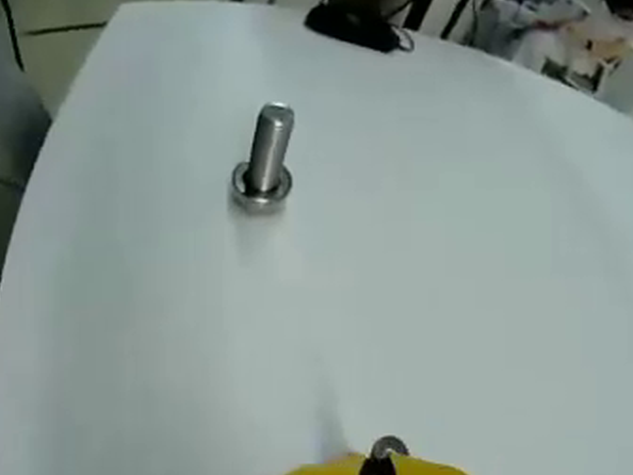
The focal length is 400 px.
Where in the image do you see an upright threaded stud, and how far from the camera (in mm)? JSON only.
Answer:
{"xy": [268, 157], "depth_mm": 209}

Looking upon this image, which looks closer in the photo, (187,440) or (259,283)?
(187,440)

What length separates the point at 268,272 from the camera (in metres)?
0.22

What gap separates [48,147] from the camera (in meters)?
0.24

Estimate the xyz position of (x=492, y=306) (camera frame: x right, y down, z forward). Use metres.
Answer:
(0.114, 0.044, 0.239)

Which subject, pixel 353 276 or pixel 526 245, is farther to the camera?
pixel 526 245

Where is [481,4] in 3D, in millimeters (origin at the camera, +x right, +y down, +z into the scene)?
(887, -1378, 1879)

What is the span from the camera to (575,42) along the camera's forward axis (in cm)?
152.2

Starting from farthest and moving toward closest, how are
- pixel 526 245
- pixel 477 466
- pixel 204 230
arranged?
pixel 526 245
pixel 204 230
pixel 477 466

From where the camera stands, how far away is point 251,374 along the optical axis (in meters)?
0.18

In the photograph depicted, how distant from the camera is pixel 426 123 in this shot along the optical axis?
1.154 ft

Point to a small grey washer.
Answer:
(390, 447)

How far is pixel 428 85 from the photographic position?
404 millimetres

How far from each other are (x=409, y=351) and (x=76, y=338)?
177 millimetres

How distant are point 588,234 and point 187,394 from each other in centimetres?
36.8

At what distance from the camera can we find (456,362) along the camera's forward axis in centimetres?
20.7

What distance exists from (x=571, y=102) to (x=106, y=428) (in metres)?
0.73

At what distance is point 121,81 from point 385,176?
23.7 cm

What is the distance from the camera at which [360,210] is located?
10.29 inches
